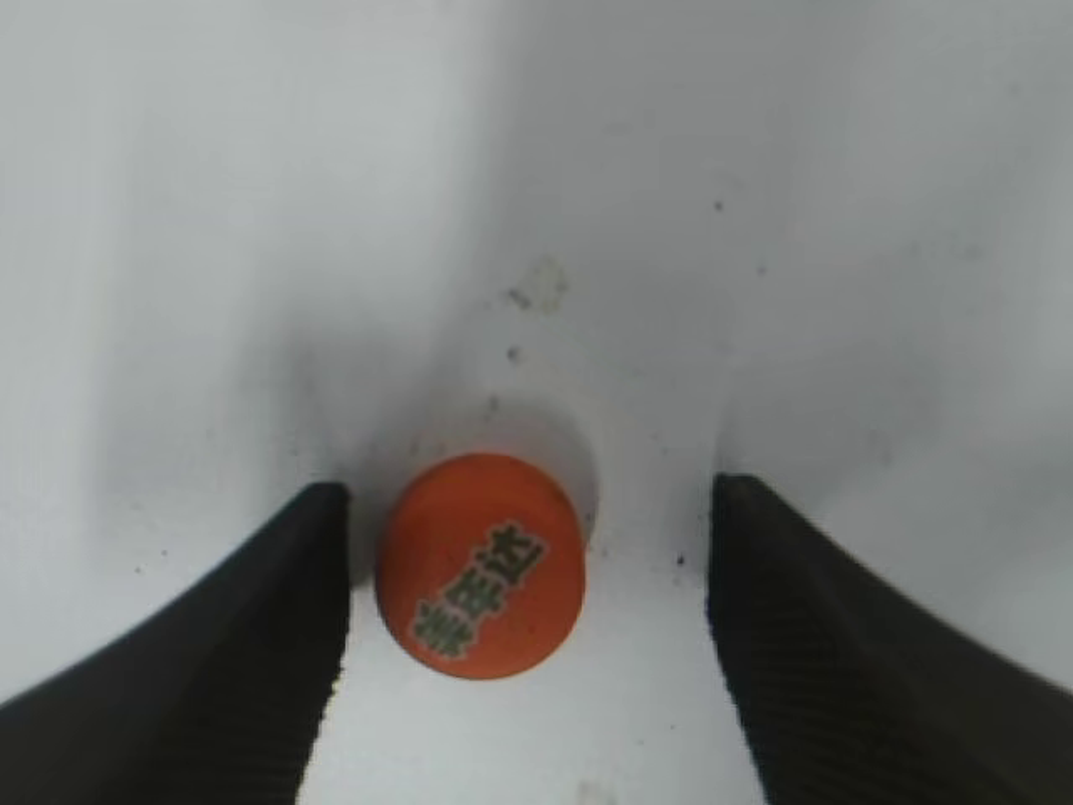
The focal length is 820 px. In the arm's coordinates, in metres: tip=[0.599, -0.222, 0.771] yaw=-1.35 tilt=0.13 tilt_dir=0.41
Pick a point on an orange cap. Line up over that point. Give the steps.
Orange cap: pixel (482, 564)
Spot straight below the gripper: (532, 544)
Gap right in the picture ≈ -0.007 m
Gap up in the picture ≈ 0.007 m (measured parallel to the ground, though from here the point appears below the landing spot)
Picture right, in the arm's axes = (cos(yaw), sin(yaw)) = (cos(-1.35), sin(-1.35)) = (0.219, -0.976)
Picture up, in the arm's axes = (-sin(yaw), cos(yaw)) = (0.976, 0.219)
Move = gap right × picture right + gap up × picture up = -0.007 × (0.219, -0.976) + 0.007 × (0.976, 0.219) = (0.005, 0.008) m
New position = tip + move = (0.599, -0.222) + (0.005, 0.008) = (0.604, -0.214) m
Distance to move = √(0.005² + 0.008²) = 0.009 m
Lined up before moving (within 0.02 m)? 0.009 < 0.02, so yes
